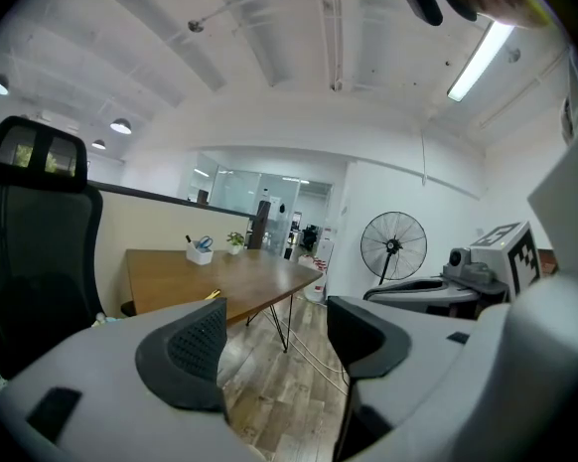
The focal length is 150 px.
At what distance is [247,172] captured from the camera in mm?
4452

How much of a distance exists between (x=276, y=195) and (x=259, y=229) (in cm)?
225.3

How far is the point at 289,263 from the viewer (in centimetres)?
109.3

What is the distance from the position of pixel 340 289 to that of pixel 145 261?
213.6cm

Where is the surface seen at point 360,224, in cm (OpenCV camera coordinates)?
(96.5, -8.9, 194.5)

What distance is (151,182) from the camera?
2985 mm

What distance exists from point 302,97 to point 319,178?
2.068 metres

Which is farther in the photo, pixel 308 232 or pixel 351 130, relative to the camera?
pixel 308 232

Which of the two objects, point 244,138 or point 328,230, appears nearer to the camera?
point 244,138

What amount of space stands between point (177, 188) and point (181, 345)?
12.813 feet

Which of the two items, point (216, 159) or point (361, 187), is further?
point (216, 159)

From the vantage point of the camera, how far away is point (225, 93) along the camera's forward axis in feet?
8.080

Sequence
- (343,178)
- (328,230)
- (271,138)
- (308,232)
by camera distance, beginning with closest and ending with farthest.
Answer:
(271,138), (328,230), (343,178), (308,232)

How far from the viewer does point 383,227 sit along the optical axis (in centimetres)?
159.9

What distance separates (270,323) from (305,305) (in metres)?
0.700

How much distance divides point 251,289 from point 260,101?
321.5 centimetres

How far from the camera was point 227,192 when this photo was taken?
458.8 cm

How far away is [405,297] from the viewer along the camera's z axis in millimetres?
109

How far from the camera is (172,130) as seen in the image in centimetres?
282.4

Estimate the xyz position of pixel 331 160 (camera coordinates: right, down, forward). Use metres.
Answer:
(1.157, -1.896, 3.753)

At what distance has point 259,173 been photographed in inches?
170.15

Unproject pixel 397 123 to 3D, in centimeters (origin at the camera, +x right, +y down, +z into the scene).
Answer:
(172.8, -164.6, 174.8)

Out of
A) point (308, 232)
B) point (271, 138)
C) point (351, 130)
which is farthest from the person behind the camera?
point (308, 232)
